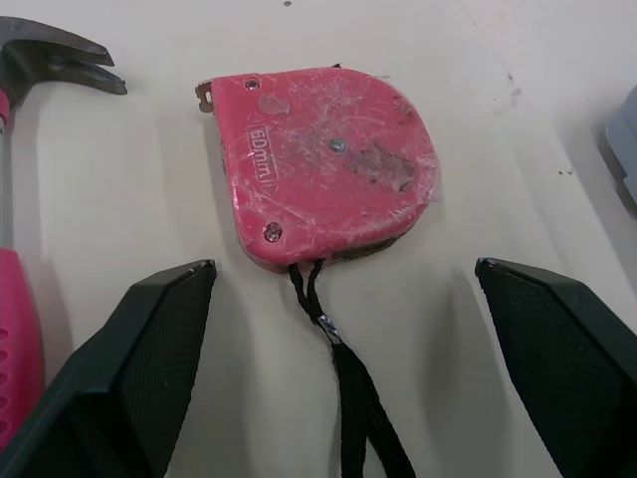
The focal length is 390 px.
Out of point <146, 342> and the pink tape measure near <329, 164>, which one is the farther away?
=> pink tape measure near <329, 164>
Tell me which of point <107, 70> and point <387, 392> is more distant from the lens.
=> point <107, 70>
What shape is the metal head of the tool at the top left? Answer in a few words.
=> Curved, with a split claw
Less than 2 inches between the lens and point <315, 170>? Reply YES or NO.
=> NO
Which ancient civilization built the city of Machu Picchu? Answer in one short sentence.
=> Machu Picchu was built by the Inca.
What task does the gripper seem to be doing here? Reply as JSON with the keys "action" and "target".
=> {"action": "reaching to grasp", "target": "pink tape measure"}
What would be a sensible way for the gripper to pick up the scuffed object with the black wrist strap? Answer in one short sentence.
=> Close the fingers gently on opposite sides of its case, keeping the strap clear of them.
